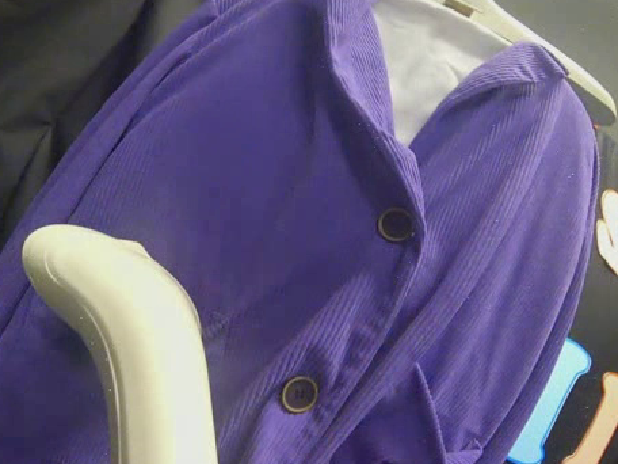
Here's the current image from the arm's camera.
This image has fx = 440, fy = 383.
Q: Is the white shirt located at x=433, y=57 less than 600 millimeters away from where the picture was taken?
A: yes
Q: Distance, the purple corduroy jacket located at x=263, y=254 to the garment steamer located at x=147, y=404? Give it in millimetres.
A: 144
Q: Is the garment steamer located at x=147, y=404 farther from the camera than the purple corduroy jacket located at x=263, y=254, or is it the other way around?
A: purple corduroy jacket
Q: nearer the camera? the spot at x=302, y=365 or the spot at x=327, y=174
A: spot at x=302, y=365
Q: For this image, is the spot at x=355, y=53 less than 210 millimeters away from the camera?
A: no
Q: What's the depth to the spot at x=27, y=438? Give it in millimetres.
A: 197
